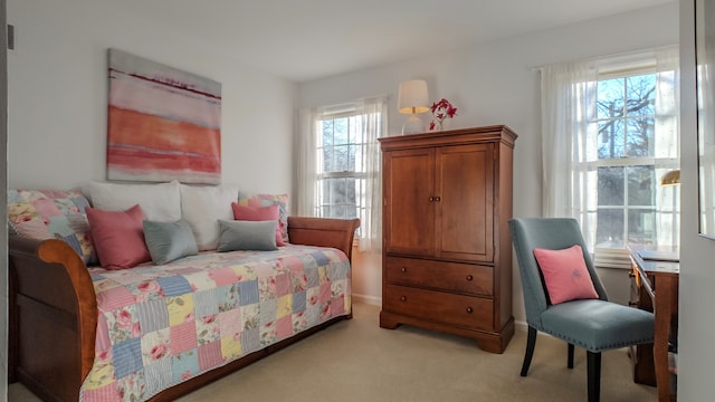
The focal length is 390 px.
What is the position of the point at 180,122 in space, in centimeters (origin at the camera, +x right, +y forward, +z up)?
(-144, 315, 64)

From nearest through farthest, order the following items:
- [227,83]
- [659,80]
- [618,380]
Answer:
[618,380]
[659,80]
[227,83]

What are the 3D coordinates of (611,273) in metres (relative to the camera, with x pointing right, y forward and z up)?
(1.81, 2.78, -0.51)

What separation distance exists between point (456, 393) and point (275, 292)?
123 cm

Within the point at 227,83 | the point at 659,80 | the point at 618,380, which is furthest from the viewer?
the point at 227,83

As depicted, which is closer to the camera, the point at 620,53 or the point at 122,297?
the point at 122,297

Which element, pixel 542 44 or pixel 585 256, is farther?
pixel 542 44

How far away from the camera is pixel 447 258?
284 cm

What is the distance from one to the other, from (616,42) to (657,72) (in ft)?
1.13

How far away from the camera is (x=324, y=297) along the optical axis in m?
2.96

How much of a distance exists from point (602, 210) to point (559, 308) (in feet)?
3.83

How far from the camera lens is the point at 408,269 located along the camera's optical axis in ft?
9.88

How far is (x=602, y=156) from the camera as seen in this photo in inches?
112

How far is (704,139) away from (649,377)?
1679mm

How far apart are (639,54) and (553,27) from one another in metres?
0.62

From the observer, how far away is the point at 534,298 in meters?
2.15

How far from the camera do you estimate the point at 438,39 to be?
3199mm

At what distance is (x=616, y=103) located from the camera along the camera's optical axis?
2.82m

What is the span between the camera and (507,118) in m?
3.15

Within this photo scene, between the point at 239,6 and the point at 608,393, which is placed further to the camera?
the point at 239,6

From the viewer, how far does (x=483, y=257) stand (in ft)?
8.87

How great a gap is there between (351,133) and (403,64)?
850 millimetres

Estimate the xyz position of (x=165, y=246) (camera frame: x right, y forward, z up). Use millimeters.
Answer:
(-1167, 2369, -276)
